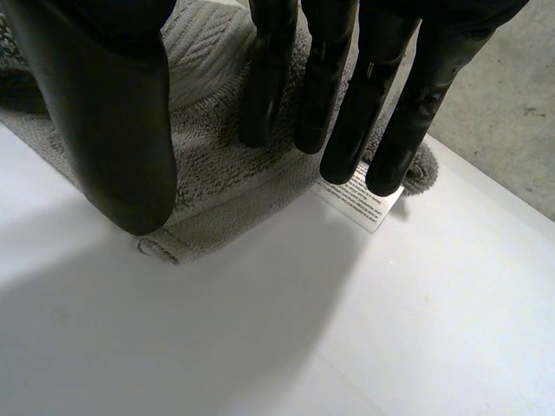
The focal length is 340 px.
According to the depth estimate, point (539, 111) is 0.491 metres from the camera.
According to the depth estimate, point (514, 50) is 0.484 metres from the camera.
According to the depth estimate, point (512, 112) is 0.507 metres from the camera.
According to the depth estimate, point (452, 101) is 0.539 metres from the camera.
